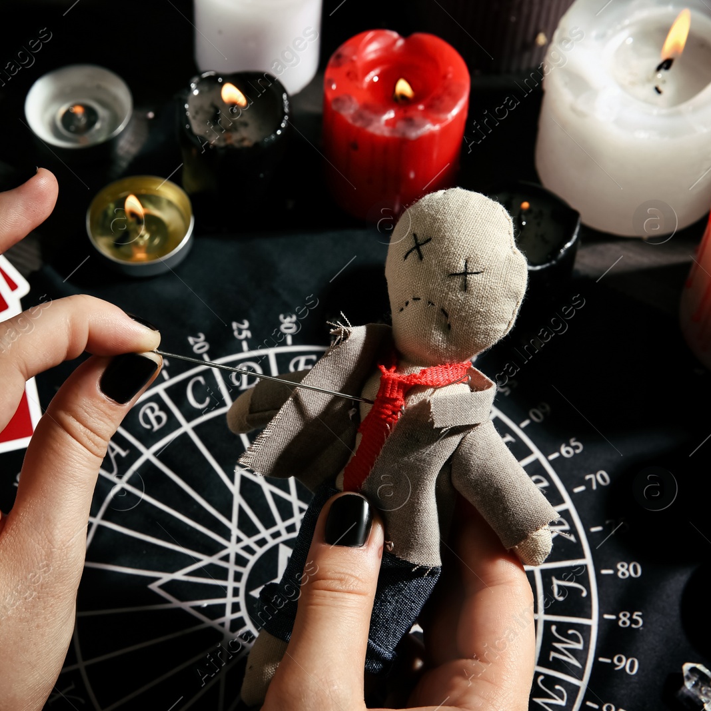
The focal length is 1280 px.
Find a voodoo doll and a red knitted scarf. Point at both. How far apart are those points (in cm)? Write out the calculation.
Voodoo doll: pixel (406, 423), depth ~ 36.7 cm
Red knitted scarf: pixel (392, 412), depth ~ 37.3 cm
Gap in the image plane ~ 0.5 cm
Depth gap = 37.3 - 36.7 = 0.6 cm
Total distance = sqrt(gap in the image plane**2 + depth gap**2) = sqrt(0.5**2 + 0.6**2) = 0.8 cm
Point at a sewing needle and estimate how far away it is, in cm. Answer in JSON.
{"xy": [260, 376], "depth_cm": 37.4}
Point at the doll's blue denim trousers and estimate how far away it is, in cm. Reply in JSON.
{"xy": [386, 599], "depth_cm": 39.8}
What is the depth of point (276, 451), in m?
0.386
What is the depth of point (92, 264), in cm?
50.1
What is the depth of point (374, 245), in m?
0.503
